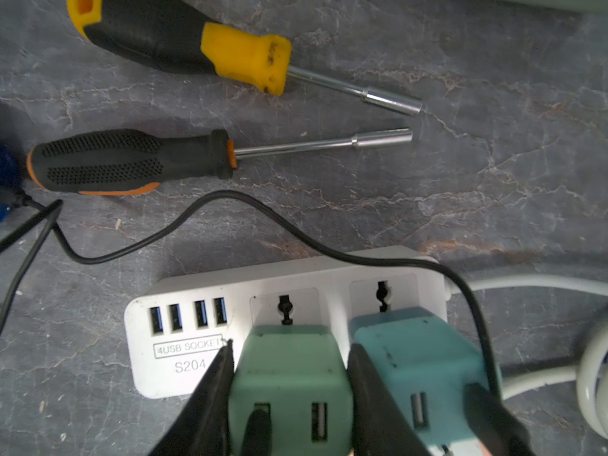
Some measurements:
Find the distance between the mint adapter at (288, 379) and the camera. Measure in centimeters. Reply in plain English. It's about 8.3 cm away.
which one closer to camera, the white power strip at (190, 315) or the spot at pixel (278, 252)? Reply in plain English. Pretty sure it's the white power strip at (190, 315).
How far away from the viewer does the spot at pixel (456, 431) sit? Measure in centimeters. Reply in plain English. I'd estimate 8.9 cm.
how far away is the spot at pixel (552, 339) from the camera in this shot
Measure in centimeters. Reply in plain English. Around 17.3 cm.
closer one? the spot at pixel (590, 441) / the spot at pixel (350, 292)
Reply in plain English. The spot at pixel (350, 292) is closest.
The spot at pixel (311, 51) — depth? Measure in centimeters. Reply in plain English. It's roughly 14.6 cm from the lens.
How far is the spot at pixel (352, 216) from me, looking through this camera? Measure in centimeters. Reply in plain English. The camera is 15.5 cm from the spot at pixel (352, 216).
